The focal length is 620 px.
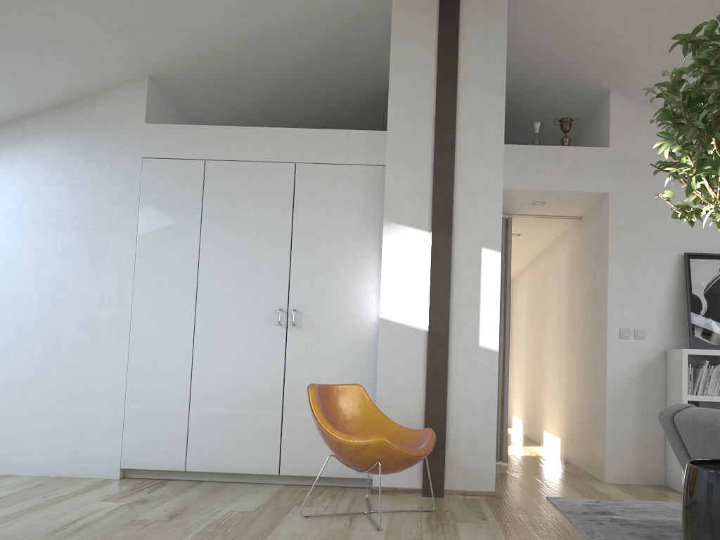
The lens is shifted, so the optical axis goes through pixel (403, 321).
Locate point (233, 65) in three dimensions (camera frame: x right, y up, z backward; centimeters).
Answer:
(-128, 194, -471)

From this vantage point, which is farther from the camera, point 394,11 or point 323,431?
point 394,11

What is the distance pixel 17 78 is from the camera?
4.02m

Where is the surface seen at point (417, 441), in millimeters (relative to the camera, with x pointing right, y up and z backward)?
(83, -701, -3662)

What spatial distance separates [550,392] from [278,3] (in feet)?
15.3

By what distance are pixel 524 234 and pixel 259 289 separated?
332 cm

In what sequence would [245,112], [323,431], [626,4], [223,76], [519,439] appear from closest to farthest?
[323,431], [626,4], [223,76], [245,112], [519,439]

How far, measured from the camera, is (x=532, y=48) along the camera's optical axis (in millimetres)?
4980

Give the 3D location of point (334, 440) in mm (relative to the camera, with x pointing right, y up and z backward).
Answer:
(-363, -626, -3288)

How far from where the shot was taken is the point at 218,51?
4.48 m

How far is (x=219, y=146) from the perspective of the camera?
14.5 ft

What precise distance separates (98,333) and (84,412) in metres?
0.55

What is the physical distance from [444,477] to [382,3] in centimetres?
343

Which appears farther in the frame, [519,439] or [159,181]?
[519,439]

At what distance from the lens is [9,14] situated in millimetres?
3483

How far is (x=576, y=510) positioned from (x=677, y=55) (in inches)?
124

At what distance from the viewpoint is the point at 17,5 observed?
3.44 meters

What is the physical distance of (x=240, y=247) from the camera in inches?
172

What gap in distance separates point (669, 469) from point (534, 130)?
2888mm

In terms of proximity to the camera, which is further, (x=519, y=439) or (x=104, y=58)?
(x=519, y=439)

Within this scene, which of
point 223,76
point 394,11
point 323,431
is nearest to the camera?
point 323,431

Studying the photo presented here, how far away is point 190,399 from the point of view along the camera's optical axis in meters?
4.30

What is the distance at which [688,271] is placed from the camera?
4903mm
